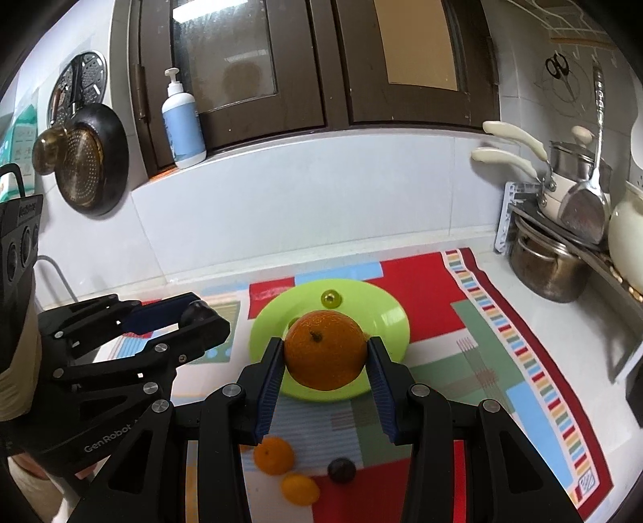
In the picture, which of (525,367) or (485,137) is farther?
(485,137)

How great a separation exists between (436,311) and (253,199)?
1.123 feet

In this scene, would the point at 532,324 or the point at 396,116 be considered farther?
the point at 396,116

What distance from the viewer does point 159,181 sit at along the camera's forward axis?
33.3 cm

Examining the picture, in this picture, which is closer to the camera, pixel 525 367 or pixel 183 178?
pixel 525 367

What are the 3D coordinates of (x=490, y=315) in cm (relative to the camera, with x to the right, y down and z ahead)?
(26.2, 6.1, 32.7)

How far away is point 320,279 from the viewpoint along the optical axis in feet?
1.42

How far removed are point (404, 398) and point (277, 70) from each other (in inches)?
18.79

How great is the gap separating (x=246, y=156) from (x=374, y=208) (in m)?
0.23

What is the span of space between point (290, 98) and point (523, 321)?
541 mm

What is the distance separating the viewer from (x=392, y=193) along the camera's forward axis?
0.40 meters

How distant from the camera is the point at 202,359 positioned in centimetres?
32.9

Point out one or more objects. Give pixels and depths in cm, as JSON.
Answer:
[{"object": "small green fruit", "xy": [331, 299], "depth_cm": 38.0}, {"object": "small dark fruit", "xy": [342, 470], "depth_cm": 17.5}]

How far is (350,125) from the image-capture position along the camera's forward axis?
386mm

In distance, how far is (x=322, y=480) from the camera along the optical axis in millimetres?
183

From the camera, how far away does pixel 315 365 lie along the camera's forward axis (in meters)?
0.10

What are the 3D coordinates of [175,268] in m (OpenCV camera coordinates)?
(-0.299, -0.018, 0.432)

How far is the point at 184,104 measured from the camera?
0.28m
